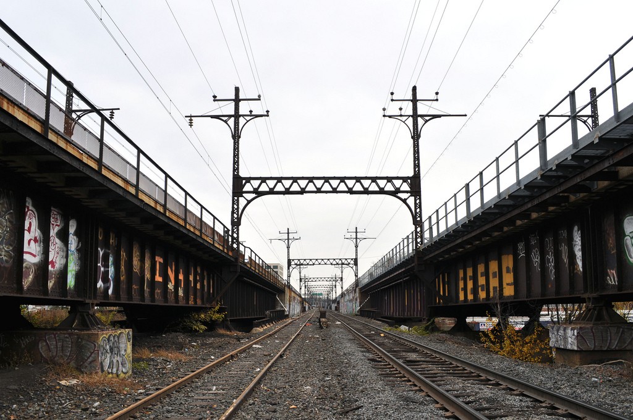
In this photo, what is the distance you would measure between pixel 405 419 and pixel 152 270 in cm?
1171

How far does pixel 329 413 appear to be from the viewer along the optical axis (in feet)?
28.6

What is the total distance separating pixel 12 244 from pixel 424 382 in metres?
7.82

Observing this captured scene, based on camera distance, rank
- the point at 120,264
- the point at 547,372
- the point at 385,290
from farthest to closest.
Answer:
the point at 385,290 → the point at 120,264 → the point at 547,372

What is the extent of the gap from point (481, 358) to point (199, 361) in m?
8.01

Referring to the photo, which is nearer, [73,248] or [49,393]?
[49,393]

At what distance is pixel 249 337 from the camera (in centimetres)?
2825

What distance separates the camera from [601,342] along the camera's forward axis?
40.6ft

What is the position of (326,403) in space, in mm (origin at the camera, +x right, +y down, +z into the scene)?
(165, 3327, 9625)

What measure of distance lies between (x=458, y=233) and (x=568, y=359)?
849cm

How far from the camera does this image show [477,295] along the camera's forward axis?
22.3 metres

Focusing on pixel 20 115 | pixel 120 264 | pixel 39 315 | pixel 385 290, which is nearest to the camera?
pixel 20 115

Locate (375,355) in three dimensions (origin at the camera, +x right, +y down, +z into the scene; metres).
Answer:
(1.87, 4.61, 17.69)

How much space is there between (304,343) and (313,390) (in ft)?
45.2

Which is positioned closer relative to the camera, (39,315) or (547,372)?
(547,372)

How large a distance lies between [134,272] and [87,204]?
4.06 meters

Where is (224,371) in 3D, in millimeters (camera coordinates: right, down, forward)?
(-2287, 4000, 13828)

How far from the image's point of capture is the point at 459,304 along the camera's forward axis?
24.4 meters

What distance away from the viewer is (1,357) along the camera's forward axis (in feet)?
35.9

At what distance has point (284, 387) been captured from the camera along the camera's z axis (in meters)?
11.3

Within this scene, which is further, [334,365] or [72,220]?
[334,365]

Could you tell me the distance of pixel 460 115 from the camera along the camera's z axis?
110 feet

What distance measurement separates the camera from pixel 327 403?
958 cm
